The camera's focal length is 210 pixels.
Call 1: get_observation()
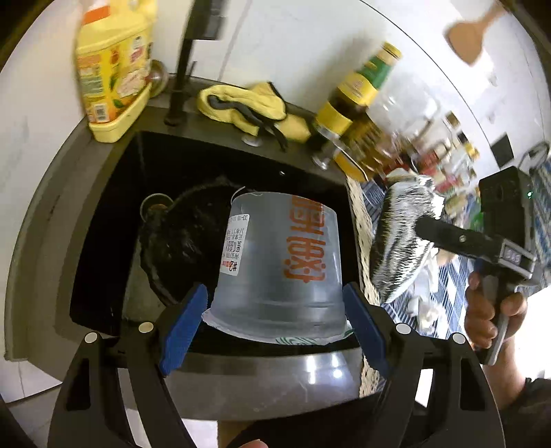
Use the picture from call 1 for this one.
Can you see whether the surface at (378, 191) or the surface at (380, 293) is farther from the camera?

The surface at (378, 191)

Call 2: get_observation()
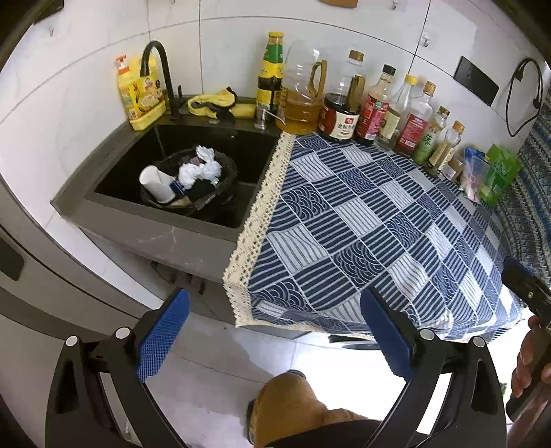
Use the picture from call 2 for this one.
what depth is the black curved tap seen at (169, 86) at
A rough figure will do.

17 in

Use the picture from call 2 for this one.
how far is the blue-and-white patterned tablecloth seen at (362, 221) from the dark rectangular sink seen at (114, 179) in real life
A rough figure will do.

24 in

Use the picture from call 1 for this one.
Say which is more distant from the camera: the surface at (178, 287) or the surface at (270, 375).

The surface at (178, 287)

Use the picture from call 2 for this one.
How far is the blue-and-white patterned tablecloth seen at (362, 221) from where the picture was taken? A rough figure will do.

15 in

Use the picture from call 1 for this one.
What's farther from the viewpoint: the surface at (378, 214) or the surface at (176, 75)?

The surface at (378, 214)

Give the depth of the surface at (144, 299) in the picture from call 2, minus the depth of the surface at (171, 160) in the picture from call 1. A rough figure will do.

19 in

